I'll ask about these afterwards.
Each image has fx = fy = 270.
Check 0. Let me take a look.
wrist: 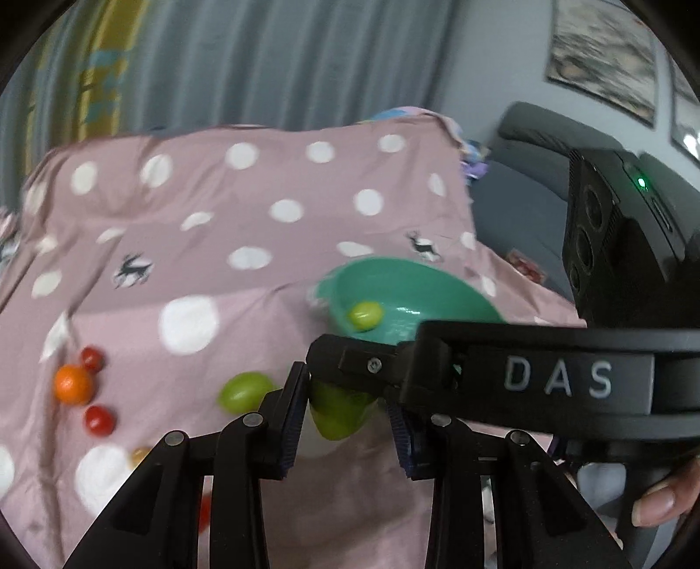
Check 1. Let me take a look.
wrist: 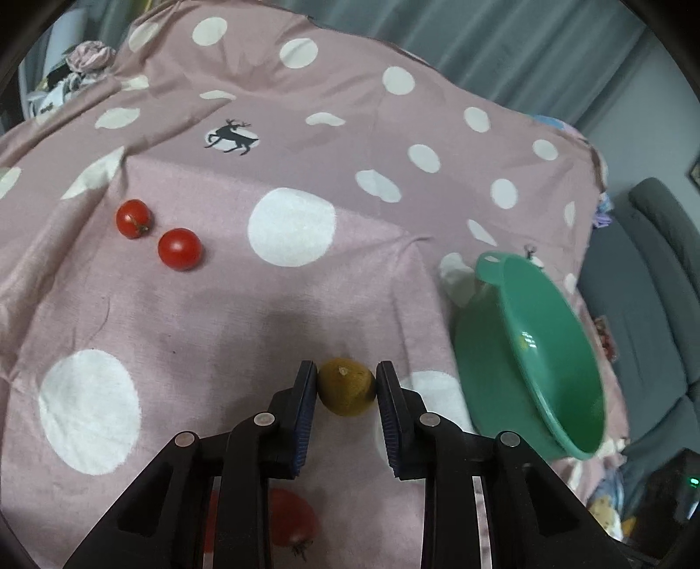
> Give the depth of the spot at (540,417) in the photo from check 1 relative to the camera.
About 121 mm.
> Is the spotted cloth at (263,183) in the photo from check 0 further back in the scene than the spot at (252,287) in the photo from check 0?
Yes.
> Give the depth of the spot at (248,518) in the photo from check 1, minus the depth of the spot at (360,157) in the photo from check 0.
-588 mm.
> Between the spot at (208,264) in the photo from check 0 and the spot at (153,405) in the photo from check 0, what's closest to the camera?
The spot at (153,405) in the photo from check 0.
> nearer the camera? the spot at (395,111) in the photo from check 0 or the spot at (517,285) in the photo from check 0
The spot at (517,285) in the photo from check 0.
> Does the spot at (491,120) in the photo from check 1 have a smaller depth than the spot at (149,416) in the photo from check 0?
No.
